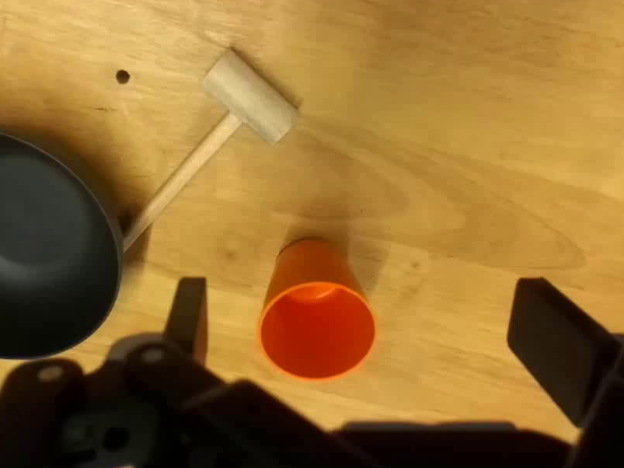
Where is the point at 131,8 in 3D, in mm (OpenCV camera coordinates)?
(-115, -144, 354)

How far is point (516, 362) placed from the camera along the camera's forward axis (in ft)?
1.615

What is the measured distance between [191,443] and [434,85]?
337 mm

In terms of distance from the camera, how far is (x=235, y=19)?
36.1 centimetres

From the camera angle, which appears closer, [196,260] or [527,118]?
[527,118]

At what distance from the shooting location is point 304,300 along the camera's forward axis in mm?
450

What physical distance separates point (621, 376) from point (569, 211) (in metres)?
0.353

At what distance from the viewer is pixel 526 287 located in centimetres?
16.0

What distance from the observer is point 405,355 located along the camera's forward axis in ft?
1.589

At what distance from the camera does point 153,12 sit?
356mm

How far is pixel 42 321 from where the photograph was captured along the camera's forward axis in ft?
1.345

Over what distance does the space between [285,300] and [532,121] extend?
0.709 ft

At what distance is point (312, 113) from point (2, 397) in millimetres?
320

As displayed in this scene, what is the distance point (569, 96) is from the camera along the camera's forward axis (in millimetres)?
395

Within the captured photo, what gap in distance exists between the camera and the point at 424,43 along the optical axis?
375 mm

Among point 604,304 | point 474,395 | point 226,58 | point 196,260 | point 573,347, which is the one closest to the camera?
point 573,347

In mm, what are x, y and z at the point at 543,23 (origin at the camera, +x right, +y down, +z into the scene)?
(144, -132, 374)

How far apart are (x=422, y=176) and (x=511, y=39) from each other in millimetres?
103

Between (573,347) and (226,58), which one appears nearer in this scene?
(573,347)

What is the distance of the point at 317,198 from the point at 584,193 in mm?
189

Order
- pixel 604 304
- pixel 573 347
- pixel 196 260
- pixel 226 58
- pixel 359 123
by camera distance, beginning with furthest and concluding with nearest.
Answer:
pixel 604 304
pixel 196 260
pixel 359 123
pixel 226 58
pixel 573 347

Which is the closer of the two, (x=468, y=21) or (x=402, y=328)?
(x=468, y=21)

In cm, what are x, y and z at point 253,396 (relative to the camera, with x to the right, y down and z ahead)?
(-1.0, 2.7, 9.3)
